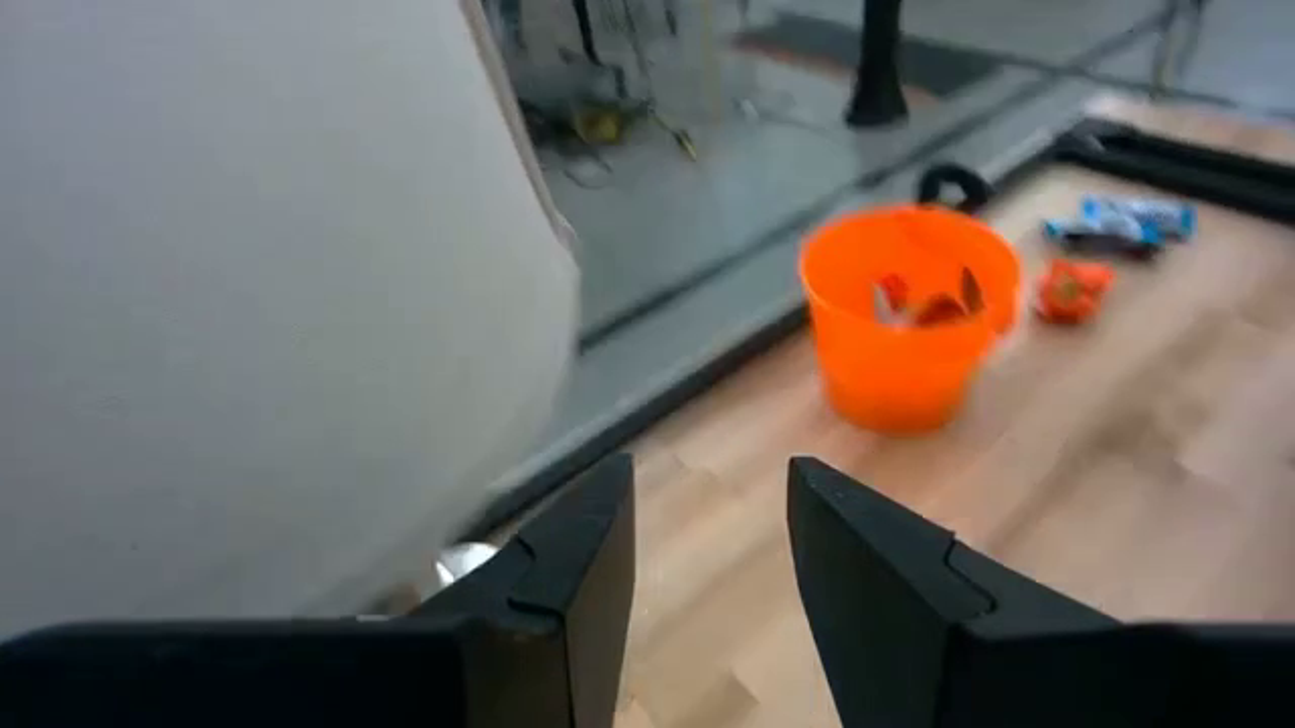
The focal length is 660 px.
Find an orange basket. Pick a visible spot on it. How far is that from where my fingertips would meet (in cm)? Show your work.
Where the fingertips would meet: pixel (714, 484), depth ≈ 11.0 cm
Orange basket: pixel (897, 371), depth ≈ 43.8 cm
Forward = object depth − fingertip depth = 43.8 − 11.0 = 32.8 cm
Right of the fingertips ≈ 15.3 cm
Down from the fingertips ≈ -1.8 cm
Total distance = √(forward² + right² + down²) = √(32.8² + 15.3² + (-1.8)²) = 36.2 cm
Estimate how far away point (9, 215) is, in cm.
11.0
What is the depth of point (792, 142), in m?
2.684
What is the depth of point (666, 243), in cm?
229.9
